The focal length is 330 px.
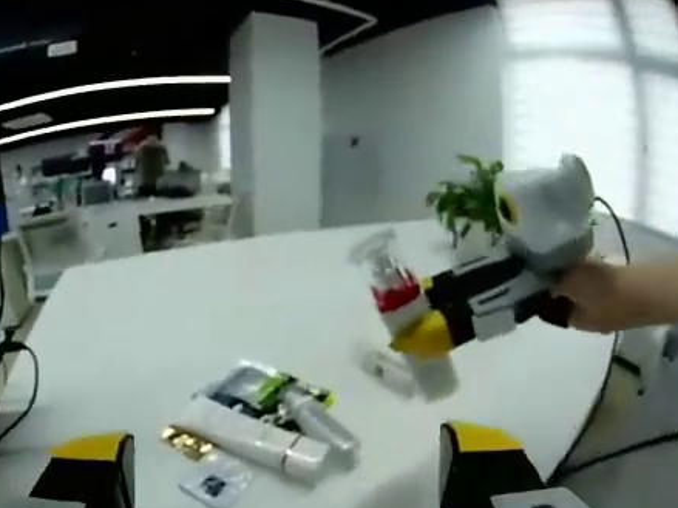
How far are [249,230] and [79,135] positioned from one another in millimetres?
4607

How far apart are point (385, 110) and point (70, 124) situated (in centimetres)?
544.0

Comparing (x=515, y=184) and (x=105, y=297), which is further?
(x=105, y=297)

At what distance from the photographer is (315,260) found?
992 millimetres

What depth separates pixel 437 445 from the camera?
12.80 inches

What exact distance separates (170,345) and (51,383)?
0.226 m

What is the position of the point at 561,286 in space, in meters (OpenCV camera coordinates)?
(0.169, 0.020, 0.205)

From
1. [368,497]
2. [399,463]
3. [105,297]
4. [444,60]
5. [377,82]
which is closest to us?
[368,497]

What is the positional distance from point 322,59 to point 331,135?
114.0 centimetres

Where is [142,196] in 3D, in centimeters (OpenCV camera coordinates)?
(-235.5, -74.7, 345.7)

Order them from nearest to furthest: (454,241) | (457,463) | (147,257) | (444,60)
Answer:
(457,463) < (147,257) < (454,241) < (444,60)

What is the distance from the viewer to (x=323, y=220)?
4.450 m

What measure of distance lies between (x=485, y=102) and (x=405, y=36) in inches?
47.01

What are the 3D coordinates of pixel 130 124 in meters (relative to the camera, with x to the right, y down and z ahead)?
(-3.855, -2.609, 5.022)

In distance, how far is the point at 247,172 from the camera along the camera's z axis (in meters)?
2.976

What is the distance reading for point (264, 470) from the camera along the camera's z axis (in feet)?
0.918

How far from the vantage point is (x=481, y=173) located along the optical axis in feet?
3.621

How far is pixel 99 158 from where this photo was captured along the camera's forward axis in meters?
3.858

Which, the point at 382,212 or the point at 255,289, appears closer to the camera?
the point at 255,289

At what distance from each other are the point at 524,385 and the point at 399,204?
10.078ft

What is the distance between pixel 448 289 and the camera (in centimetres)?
28.1

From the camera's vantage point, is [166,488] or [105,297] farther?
[105,297]

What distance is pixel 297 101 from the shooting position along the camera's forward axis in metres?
2.945
